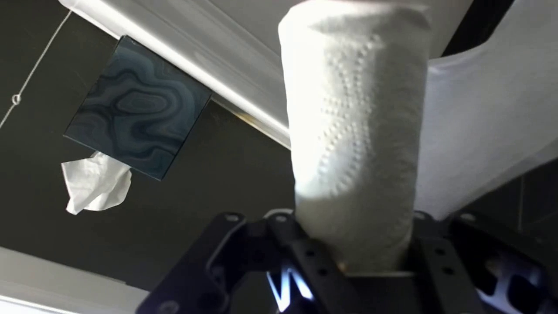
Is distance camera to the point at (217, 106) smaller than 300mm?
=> no
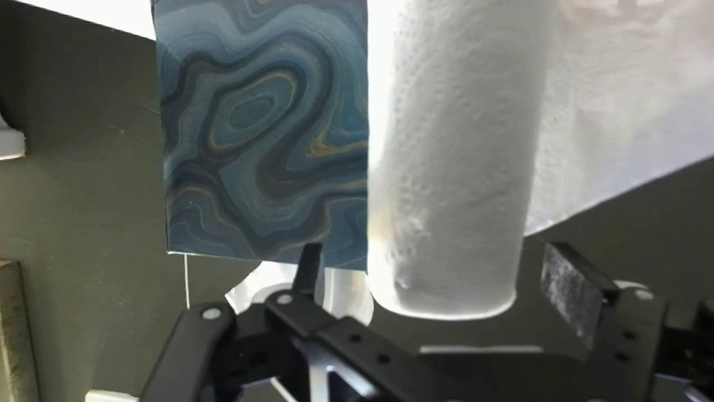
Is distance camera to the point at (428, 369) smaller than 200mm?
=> yes
